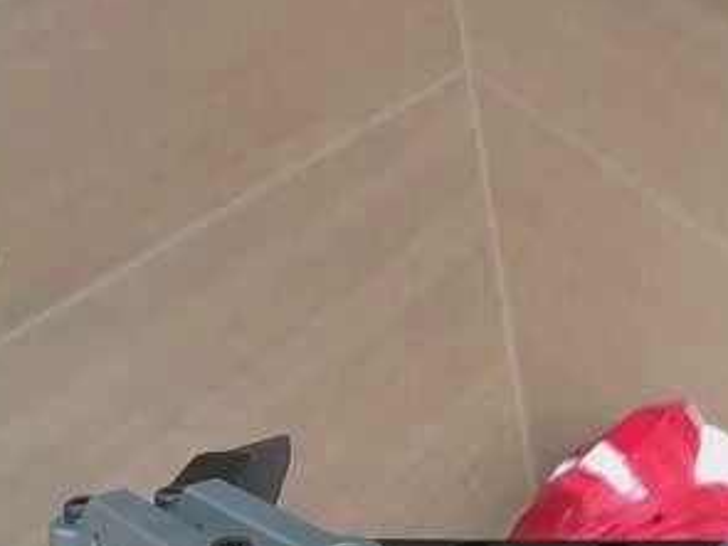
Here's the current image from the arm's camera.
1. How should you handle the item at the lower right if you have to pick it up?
Grip it gently and lift slowly.
2. Would pixel x=640, y=268 be more than 0.2 m from the camera in this shot? (yes/no)
yes
3. How far back is the floor at x=191, y=129 relative to pixel x=494, y=426, as seen by the camera?
Subtracting the depth of pixel x=494, y=426 from that of the floor at x=191, y=129 gives 0.064 m.
4. Relative to the camera, is pixel x=6, y=107 nearer than pixel x=637, y=112? (yes/no)
yes
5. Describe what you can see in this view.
A brownish tiled surface with pale lines between the tiles fills most of the view. A grey mechanical part with a dark pointed tip shows at the lower left, probably part of the gripper. A bright red item with white patches is partly visible in the lower right corner.
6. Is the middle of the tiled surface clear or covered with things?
The middle of the tiled surface is clear.
